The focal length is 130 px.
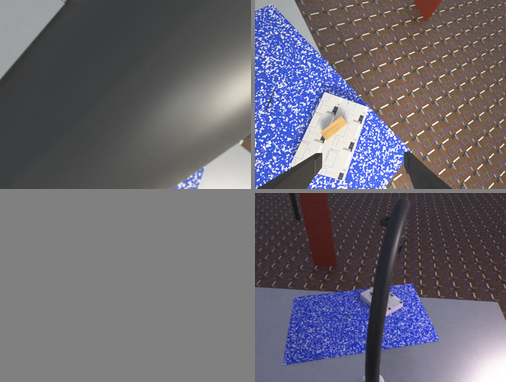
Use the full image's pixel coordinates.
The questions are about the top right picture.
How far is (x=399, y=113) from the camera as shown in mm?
1104

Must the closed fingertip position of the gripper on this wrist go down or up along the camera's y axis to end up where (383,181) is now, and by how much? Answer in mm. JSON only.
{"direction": "down", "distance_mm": 173}

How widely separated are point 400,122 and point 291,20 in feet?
3.05

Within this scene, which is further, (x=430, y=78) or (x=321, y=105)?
(x=430, y=78)

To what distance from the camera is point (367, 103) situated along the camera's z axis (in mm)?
1065

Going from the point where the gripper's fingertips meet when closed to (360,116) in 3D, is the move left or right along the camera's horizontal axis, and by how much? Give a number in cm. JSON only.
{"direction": "left", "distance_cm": 3.8}

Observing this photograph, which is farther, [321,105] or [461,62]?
[461,62]

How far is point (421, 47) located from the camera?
1.34 m

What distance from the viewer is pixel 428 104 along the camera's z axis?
3.892ft

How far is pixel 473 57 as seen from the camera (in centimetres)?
146.6

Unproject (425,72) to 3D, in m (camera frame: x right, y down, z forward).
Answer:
(0.434, -0.207, 1.269)

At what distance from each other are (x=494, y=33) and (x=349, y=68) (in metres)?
1.87

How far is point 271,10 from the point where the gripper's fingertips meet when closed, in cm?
57.1

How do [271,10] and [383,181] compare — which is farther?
[271,10]

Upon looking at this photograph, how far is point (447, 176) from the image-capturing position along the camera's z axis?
41.55 inches

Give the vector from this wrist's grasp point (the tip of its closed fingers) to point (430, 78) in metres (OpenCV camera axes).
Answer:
(0.499, -0.235, 1.106)

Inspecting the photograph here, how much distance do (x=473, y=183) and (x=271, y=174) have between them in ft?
4.59

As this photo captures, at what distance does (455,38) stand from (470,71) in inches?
16.18

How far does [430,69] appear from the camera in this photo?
1.29 metres

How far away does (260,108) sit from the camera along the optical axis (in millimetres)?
361

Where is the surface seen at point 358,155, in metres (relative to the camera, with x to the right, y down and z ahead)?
(-0.064, 0.179, 0.385)

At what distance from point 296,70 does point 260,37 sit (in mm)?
152

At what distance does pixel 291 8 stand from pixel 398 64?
0.90 m

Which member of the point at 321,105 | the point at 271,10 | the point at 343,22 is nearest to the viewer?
the point at 321,105

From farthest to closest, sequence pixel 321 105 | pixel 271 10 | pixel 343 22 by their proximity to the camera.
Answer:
pixel 343 22
pixel 271 10
pixel 321 105

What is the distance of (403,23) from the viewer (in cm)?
136.9

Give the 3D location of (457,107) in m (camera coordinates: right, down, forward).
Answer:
(0.729, 0.117, 1.249)
